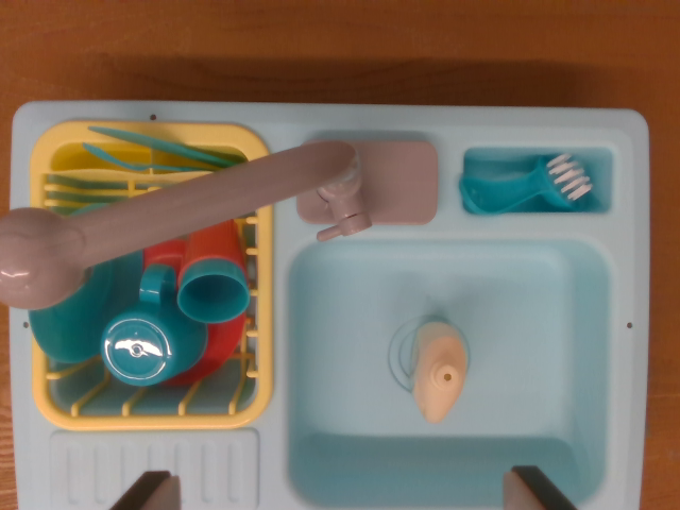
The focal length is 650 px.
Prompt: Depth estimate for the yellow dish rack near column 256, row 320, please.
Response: around 15.7 inches

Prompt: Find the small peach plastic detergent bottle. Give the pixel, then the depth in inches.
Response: column 441, row 371, 14.5 inches

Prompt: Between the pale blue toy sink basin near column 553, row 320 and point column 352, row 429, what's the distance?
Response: around 6.4 inches

